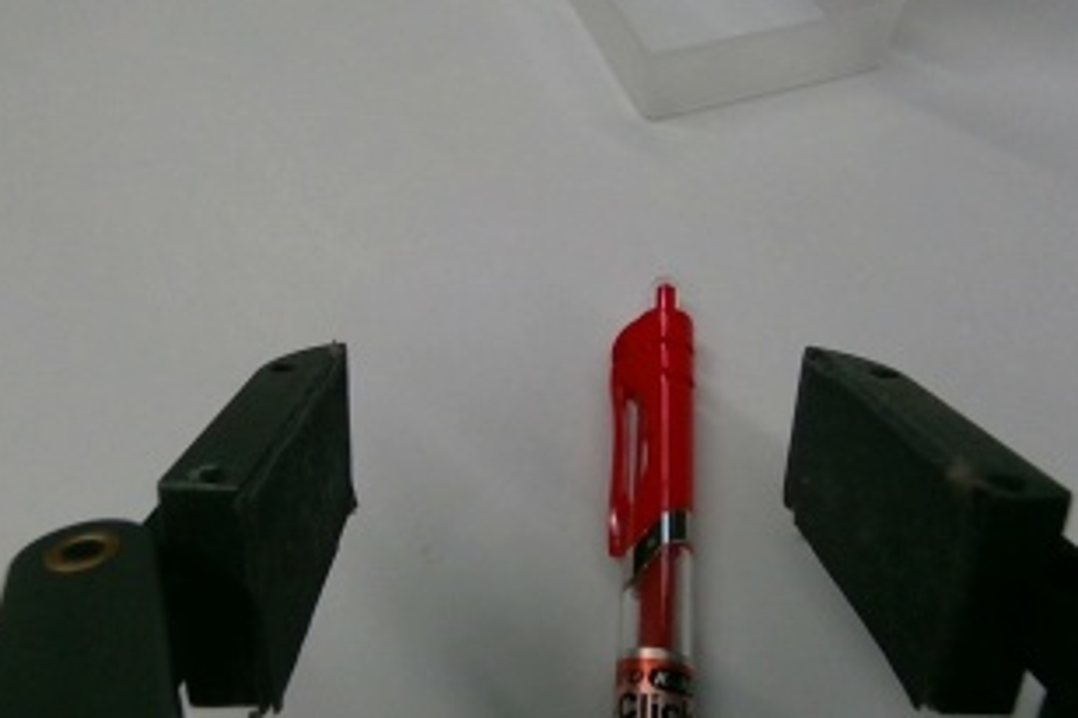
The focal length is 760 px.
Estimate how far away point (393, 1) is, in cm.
25.4
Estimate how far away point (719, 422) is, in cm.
14.8
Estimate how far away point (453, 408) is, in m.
0.156
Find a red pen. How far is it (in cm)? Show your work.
Position in the image: (649, 355)
Edge pixels: (610, 521), (687, 521)
Apparent size = 687 - 610 = 77 px
Physical size ≈ 1.4 cm
Depth = focal length * physical size / apparent size = 760 * 1.4 / 77 = 13.8 cm
